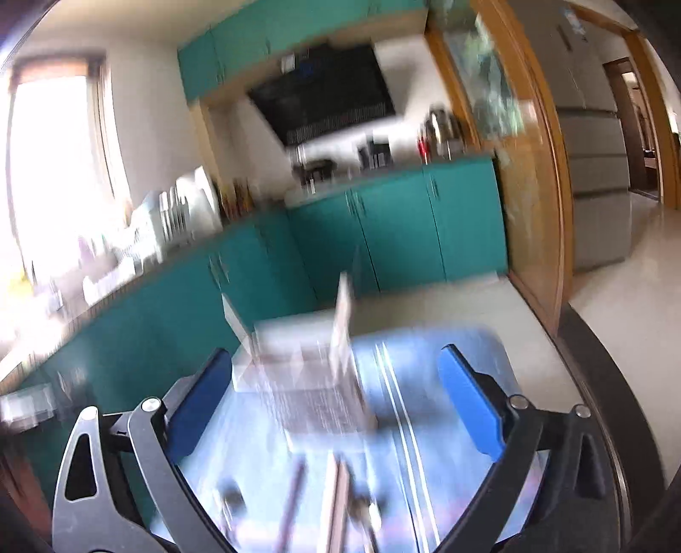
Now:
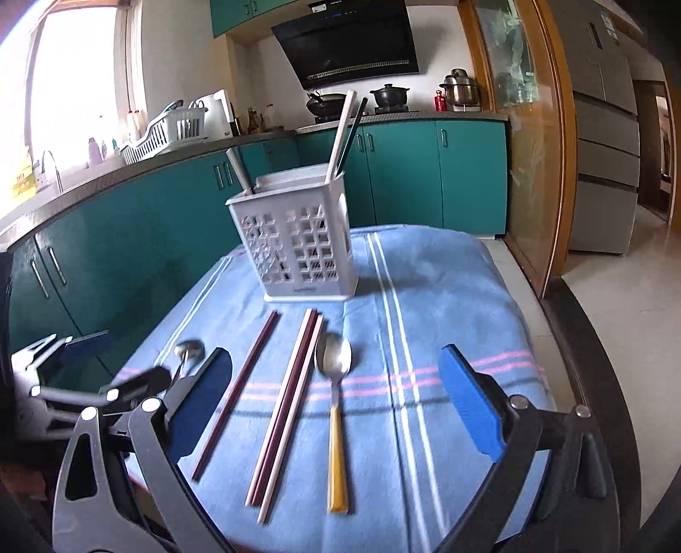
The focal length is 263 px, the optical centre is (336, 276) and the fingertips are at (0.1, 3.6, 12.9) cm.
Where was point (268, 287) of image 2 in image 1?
[290, 437]
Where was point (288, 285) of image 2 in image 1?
[308, 434]
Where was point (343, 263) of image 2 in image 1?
[359, 417]
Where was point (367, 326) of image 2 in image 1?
[389, 473]
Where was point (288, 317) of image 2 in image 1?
[315, 468]
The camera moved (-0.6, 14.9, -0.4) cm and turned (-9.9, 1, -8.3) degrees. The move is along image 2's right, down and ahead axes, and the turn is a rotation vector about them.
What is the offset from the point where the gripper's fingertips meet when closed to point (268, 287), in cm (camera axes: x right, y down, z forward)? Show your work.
Same point in image 1: (290, 437)
Lens distortion: too large to triangulate
Estimated depth ≈ 36.8 cm
Right of the camera ≈ -9.8 cm
Down from the camera ≈ 1.6 cm
Offset = (right, down, depth) - fingertips = (-9.8, 1.6, 36.8) - (0.1, 3.6, 12.9) = (-9.9, -2.0, 23.9) cm
Between the fingers? no
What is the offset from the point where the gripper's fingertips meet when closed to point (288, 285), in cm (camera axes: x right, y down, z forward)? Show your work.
Same point in image 1: (308, 434)
Lens distortion: too large to triangulate
Estimated depth ≈ 35.7 cm
Right of the camera ≈ -6.7 cm
Down from the camera ≈ 1.3 cm
Offset = (right, down, depth) - fingertips = (-6.7, 1.3, 35.7) - (0.1, 3.6, 12.9) = (-6.8, -2.3, 22.8) cm
Between the fingers? no
